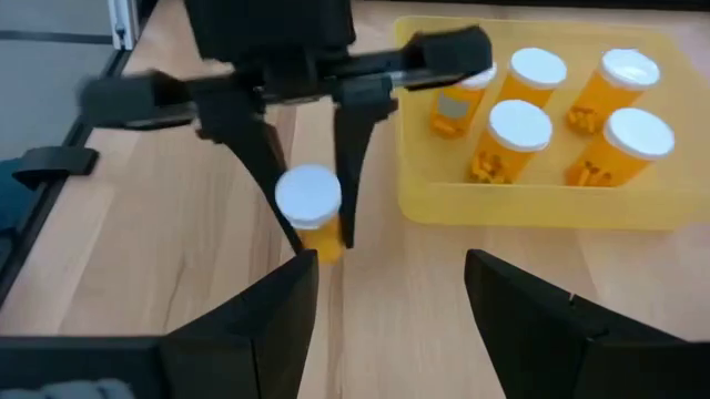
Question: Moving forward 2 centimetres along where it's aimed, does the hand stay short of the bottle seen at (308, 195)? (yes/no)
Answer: yes

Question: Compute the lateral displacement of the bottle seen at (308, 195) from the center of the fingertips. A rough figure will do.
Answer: left: 3 centimetres

